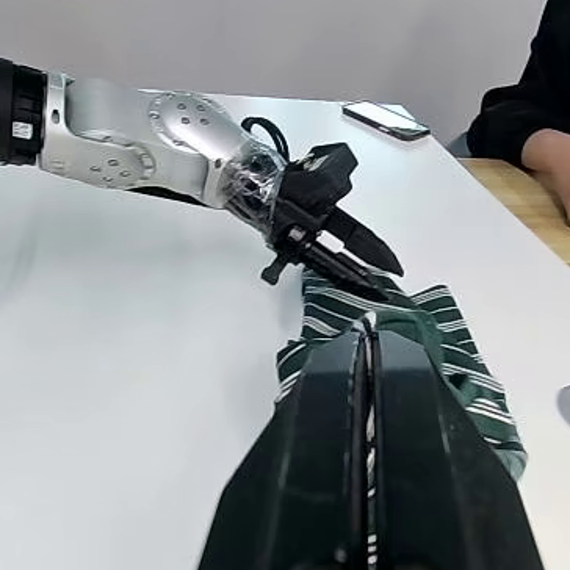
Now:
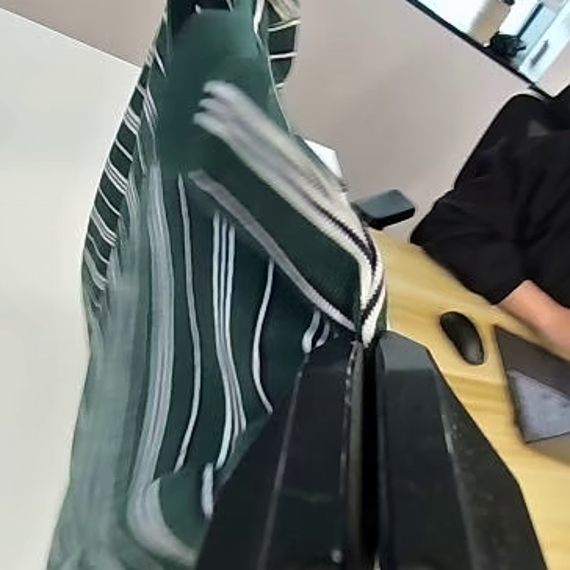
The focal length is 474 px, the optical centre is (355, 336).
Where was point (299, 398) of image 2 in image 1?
on the gripper
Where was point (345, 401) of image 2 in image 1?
on the gripper
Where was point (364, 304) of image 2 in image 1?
moved
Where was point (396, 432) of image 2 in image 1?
on the gripper
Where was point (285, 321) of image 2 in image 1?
moved
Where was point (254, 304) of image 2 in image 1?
moved
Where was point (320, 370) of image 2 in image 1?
on the gripper
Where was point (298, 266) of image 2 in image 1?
moved
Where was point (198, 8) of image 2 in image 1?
moved
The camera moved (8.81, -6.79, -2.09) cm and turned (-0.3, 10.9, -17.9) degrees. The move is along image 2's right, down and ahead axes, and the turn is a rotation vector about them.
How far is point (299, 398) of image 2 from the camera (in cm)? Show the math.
Match in image 1: it moves with the camera, so can't triangulate
Depth by eye ≈ 7.1 cm
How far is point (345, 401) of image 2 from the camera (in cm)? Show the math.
Match in image 1: it moves with the camera, so can't triangulate
Depth by eye ≈ 7.1 cm
